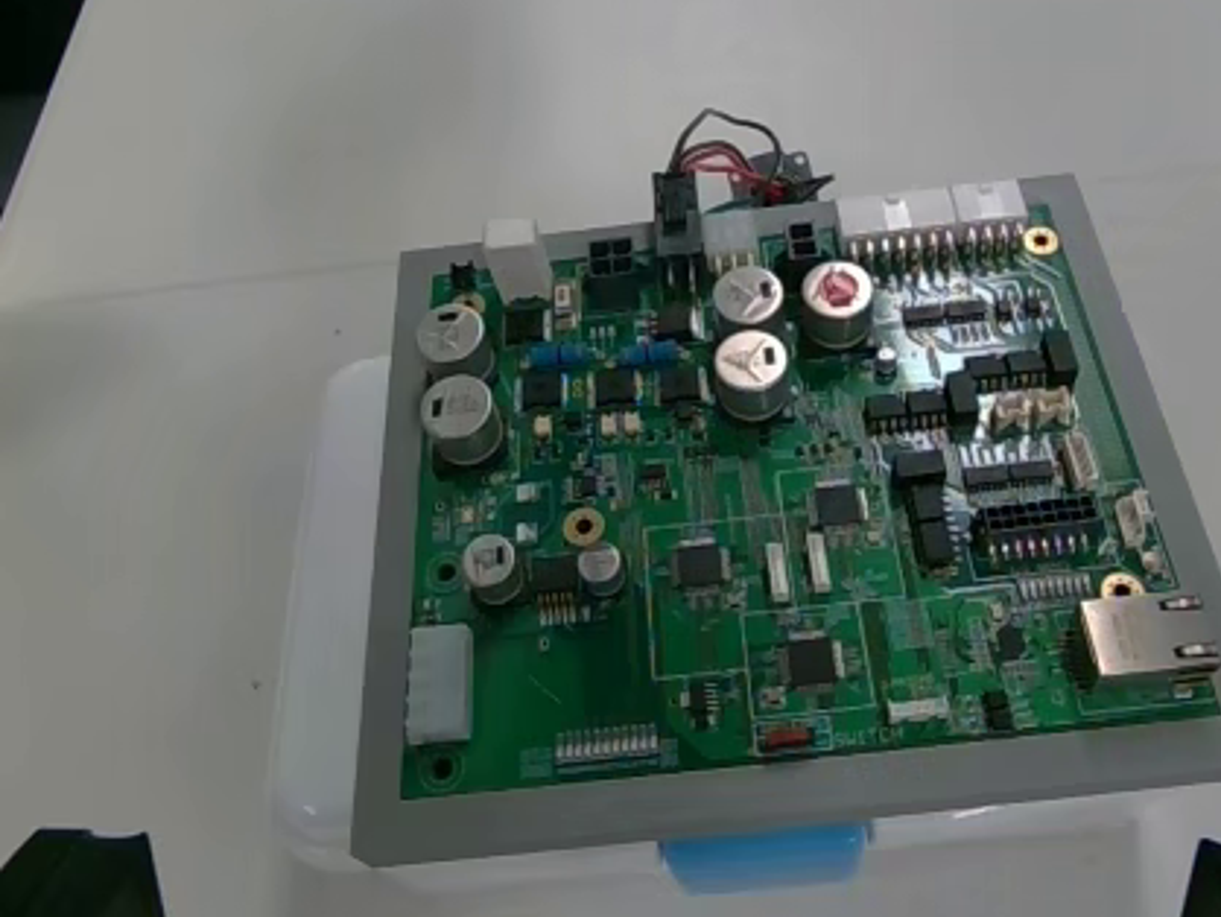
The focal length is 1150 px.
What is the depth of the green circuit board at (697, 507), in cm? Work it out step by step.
True size: about 17.1 cm
Opposite edges: (416, 536), (1134, 463)
Size in pixels = sqrt((1134 - 416)^2 + (536 - 463)^2) = 722 px
Depth = focal length * true size / size in pixels = 1150 * 17.1 / 722 = 27.2 cm
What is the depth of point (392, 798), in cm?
24.1
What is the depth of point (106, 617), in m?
0.42
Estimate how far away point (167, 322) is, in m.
0.50
